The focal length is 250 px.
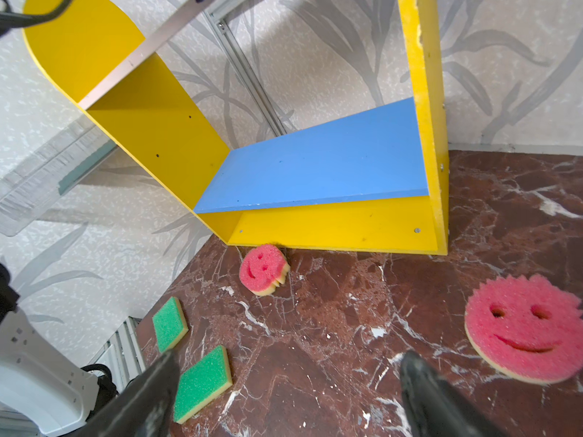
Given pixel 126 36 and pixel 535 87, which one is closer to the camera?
pixel 535 87

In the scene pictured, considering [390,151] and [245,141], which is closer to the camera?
[390,151]

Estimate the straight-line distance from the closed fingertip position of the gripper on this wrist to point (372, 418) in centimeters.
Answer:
30.4

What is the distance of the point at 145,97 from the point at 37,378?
0.461 m

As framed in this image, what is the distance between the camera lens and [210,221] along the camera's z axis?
2.028ft

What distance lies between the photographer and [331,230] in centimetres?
51.1

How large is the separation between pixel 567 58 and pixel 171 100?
674 millimetres

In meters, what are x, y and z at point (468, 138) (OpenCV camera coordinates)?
(0.357, -0.152, 0.506)

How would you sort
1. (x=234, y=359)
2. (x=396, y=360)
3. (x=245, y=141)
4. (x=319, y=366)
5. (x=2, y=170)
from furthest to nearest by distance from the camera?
(x=245, y=141) → (x=2, y=170) → (x=234, y=359) → (x=319, y=366) → (x=396, y=360)

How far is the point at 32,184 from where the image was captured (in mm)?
508

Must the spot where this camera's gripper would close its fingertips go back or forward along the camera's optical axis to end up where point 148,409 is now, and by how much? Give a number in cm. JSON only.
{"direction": "back", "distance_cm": 2.1}

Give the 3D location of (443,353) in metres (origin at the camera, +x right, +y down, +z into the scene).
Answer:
(0.193, 0.161, 0.317)

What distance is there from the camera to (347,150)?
1.371 ft

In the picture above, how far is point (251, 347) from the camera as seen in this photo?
17.79 inches

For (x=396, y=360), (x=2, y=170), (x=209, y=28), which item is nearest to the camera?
(x=396, y=360)

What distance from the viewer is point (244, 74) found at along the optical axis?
29.79 inches

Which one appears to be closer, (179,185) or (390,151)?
(390,151)

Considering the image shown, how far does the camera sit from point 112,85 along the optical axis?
34.6cm

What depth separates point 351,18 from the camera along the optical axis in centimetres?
47.7

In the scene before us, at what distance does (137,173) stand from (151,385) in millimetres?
697

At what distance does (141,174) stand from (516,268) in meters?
0.789

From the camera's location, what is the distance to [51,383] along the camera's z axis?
303 mm

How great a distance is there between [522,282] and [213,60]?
0.811 m

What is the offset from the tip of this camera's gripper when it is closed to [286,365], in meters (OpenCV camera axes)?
(-0.005, 0.175, 0.307)

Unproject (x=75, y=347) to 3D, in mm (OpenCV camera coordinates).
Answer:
(-573, 320, 639)

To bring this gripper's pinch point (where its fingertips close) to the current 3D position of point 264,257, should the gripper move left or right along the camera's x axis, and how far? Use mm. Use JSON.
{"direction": "left", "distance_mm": 56}

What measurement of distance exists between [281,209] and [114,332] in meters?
0.582
